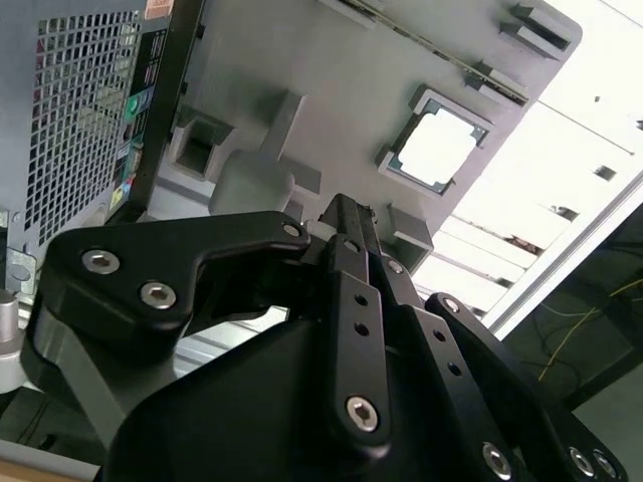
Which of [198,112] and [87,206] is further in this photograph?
[198,112]

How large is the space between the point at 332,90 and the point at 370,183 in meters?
0.075

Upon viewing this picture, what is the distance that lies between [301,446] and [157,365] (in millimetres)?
30

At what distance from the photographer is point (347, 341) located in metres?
0.077

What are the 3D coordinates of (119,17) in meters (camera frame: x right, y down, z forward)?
(-0.092, -0.102, 0.180)

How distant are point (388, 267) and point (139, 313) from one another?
0.080 m

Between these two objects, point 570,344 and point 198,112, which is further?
point 570,344

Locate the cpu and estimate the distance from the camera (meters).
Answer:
(438,150), 0.275 meters

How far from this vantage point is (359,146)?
291mm

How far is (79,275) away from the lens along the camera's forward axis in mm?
66

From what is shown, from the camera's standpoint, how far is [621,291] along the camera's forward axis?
4.459ft

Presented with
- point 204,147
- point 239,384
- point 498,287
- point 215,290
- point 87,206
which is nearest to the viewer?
point 239,384

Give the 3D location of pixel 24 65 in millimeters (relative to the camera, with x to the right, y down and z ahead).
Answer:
(-99, -58, 132)

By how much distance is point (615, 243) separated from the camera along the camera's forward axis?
1.247 metres

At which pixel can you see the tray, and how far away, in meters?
(332, 71), 0.264 meters

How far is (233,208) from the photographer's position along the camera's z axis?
163mm

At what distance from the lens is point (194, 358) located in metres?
0.427

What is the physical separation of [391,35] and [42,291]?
24.8 centimetres

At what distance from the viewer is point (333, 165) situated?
0.980ft
